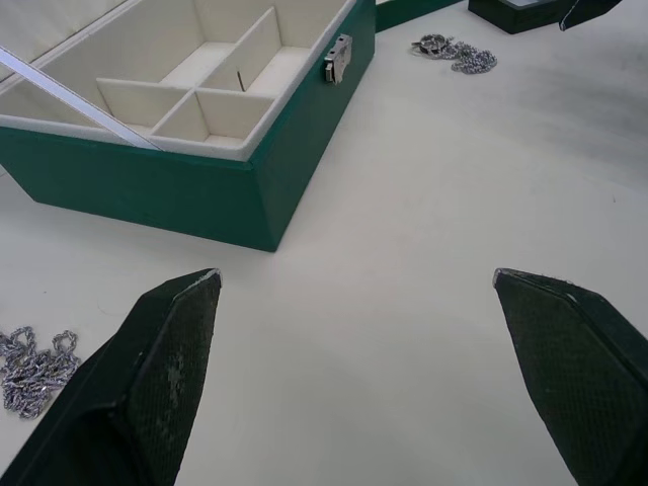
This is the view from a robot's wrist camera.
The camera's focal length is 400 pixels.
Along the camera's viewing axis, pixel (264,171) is 17.9 cm out.
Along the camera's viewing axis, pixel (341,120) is 29.1 cm out.
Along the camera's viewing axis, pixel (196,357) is 8.1 cm out.
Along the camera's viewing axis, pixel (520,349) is 8.8 cm out.
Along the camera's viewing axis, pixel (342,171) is 24.9 cm out.
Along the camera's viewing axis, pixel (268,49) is 33.1 cm out.
